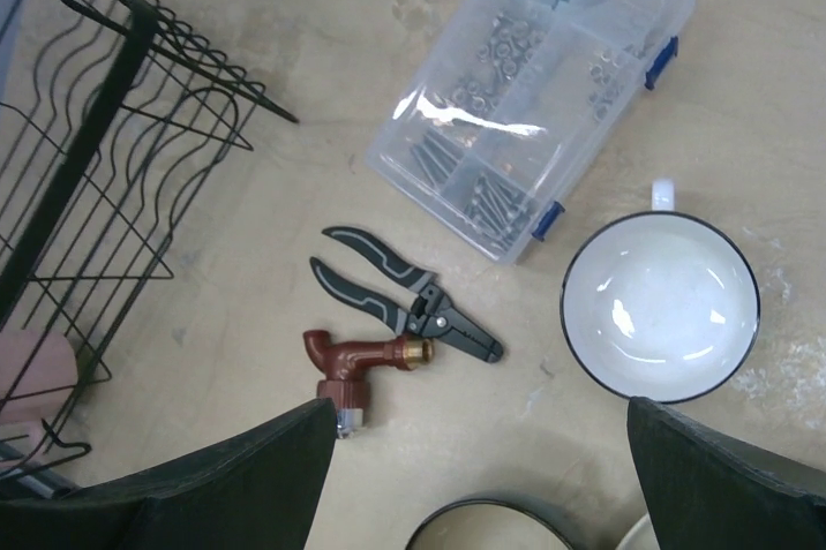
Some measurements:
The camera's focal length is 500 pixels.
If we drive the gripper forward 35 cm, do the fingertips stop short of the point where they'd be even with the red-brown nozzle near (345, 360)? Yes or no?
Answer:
no
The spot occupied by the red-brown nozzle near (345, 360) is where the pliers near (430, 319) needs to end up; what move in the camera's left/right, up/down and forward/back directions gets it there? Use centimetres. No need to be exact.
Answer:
left: 6 cm, down: 3 cm and forward: 0 cm
